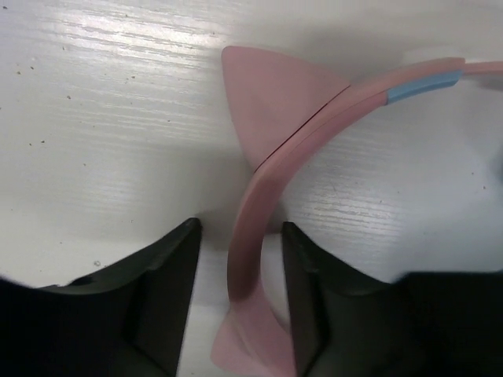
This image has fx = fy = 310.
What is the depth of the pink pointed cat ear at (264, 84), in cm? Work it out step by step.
Real size ≈ 4.2 cm
Edge pixels: (230, 46), (301, 125)
Size in pixels = √((301 − 230)² + (125 − 46)²) = 106 px
Distance from the camera = focal length × real size / size in pixels = 310 × 4.2 / 106 = 12.3 cm
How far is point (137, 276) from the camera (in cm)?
7.9
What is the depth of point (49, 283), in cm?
15.9
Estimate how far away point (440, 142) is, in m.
0.14
